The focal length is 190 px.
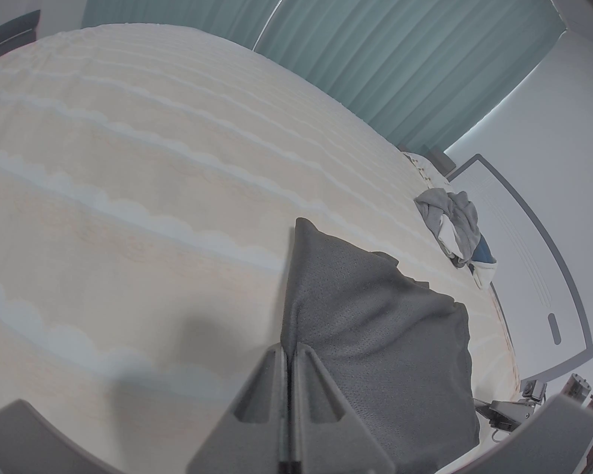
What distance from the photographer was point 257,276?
0.383 ft

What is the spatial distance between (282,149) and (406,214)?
299 millimetres

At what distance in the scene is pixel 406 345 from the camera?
13.4cm

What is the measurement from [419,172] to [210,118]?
128.4 cm

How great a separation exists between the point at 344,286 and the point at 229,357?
0.262ft

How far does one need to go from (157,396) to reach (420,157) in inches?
60.80

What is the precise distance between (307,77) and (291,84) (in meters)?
0.805

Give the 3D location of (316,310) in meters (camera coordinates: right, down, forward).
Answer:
(0.011, 0.041, 0.104)

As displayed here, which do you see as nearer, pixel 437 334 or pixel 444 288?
pixel 437 334

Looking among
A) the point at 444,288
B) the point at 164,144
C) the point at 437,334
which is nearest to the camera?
the point at 164,144

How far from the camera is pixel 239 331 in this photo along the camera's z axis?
0.303 ft

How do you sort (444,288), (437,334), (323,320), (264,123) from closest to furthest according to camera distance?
(323,320) → (437,334) → (264,123) → (444,288)

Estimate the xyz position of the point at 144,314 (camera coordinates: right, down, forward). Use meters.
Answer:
(-0.071, 0.035, 0.070)

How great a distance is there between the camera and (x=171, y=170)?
4.83 inches

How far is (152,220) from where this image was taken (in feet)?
0.317

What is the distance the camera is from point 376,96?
3.903 ft

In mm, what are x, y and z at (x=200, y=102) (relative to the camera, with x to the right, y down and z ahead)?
(-115, -167, 195)

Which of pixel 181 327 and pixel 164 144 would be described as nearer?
pixel 181 327

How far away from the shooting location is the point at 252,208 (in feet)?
0.478

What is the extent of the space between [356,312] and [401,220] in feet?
0.940

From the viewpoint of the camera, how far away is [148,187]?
10.5 cm

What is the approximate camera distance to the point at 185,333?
77 mm

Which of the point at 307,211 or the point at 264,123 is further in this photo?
the point at 264,123
